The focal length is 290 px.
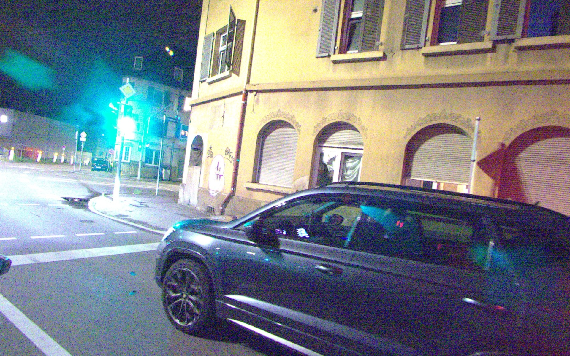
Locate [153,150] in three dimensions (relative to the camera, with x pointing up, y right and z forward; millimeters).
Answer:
(3573, -14110, 30995)

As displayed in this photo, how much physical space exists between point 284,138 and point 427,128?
3.65 metres

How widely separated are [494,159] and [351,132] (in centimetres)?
306

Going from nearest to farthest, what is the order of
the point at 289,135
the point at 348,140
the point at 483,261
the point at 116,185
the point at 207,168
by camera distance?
the point at 483,261, the point at 348,140, the point at 289,135, the point at 207,168, the point at 116,185

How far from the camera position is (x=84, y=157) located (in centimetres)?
6192

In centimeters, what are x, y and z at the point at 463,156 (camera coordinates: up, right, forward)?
(60, 380, 626)

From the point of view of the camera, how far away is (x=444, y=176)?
6446 millimetres

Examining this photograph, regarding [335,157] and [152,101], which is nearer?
[335,157]

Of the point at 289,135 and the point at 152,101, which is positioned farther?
the point at 152,101

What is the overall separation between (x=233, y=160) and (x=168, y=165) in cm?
2549

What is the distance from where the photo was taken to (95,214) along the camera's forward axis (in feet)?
27.5

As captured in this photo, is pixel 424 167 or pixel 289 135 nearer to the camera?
pixel 424 167

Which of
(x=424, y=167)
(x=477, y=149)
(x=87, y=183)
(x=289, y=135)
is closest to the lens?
(x=477, y=149)

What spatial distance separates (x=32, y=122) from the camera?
195 ft

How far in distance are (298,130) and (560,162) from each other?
5.45 m

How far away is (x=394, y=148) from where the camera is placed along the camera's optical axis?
6.69 metres

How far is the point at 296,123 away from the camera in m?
7.90

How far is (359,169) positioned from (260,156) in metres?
2.90

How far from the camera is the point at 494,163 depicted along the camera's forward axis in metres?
5.83

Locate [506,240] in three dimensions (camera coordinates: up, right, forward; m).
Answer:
(-0.33, 1.37, 1.82)

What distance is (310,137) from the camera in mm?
7662

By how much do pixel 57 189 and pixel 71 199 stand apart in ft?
10.5

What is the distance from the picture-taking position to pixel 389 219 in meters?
2.24
